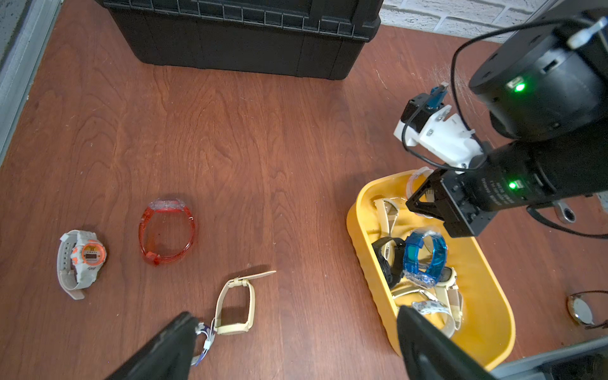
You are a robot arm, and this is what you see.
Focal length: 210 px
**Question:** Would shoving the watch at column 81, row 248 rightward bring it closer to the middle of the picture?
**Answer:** Yes.

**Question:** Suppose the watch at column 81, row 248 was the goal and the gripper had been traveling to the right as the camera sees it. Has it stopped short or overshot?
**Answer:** Overshot.

